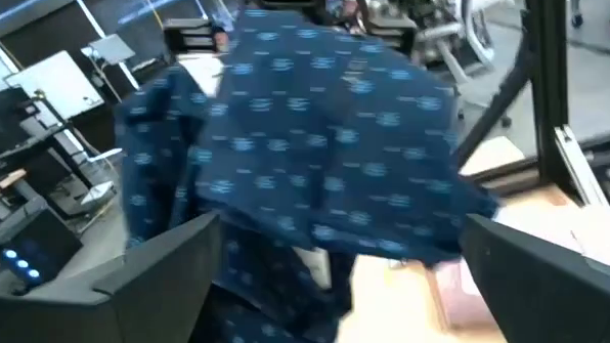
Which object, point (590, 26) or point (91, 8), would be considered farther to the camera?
point (91, 8)

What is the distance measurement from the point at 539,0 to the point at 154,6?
4538 mm

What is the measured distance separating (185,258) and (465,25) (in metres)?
2.150

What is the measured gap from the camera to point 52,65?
4.140m

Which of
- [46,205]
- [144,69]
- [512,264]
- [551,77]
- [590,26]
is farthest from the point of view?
[144,69]

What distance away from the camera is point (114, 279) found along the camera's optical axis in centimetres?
6.4

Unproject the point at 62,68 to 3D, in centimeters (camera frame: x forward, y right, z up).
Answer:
(418.5, -302.3, 129.1)

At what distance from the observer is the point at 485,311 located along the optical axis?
0.398 meters

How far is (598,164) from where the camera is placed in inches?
21.08

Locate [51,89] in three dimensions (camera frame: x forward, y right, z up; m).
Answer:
(4.251, -3.211, 1.038)

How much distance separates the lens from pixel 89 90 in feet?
14.282

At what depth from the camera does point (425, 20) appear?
1.841 metres

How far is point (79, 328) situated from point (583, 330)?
0.297ft

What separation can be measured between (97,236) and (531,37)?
3962mm

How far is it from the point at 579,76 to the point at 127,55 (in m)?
4.689

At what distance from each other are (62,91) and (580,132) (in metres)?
5.327

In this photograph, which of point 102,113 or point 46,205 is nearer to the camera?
point 46,205

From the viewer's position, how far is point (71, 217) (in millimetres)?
3776

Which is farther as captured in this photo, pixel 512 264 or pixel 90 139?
pixel 90 139

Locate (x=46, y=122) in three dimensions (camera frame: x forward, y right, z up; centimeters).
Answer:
(382.5, -294.7, 56.0)

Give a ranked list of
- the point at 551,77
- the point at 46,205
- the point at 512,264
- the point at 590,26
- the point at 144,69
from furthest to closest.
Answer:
the point at 144,69 > the point at 46,205 > the point at 590,26 > the point at 551,77 > the point at 512,264

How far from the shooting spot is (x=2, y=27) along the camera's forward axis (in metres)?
3.982

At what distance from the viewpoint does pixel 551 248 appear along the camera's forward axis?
7.8cm
